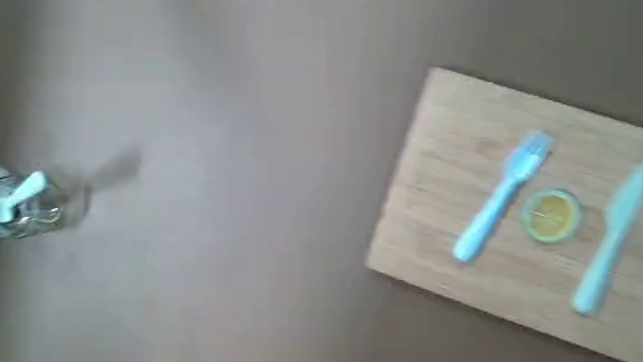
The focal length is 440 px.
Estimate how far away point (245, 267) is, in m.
0.575
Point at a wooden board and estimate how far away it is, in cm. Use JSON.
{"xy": [474, 161], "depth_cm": 48.1}
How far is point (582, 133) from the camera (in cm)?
45.8
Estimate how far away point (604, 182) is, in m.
0.460
